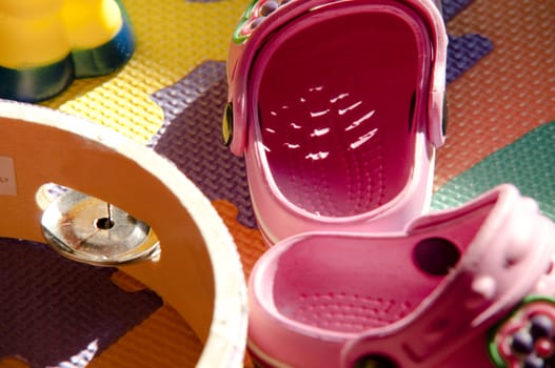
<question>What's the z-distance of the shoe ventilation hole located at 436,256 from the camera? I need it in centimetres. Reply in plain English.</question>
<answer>The distance from the camera to the shoe ventilation hole located at 436,256 is 39.8 cm.</answer>
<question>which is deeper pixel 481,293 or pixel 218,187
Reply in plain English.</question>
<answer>Ranking pixel 481,293 and pixel 218,187 by depth, the farther comes out as pixel 218,187.</answer>
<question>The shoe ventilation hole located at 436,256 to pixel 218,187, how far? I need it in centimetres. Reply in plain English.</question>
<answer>The distance of the shoe ventilation hole located at 436,256 from pixel 218,187 is about 11.1 cm.</answer>
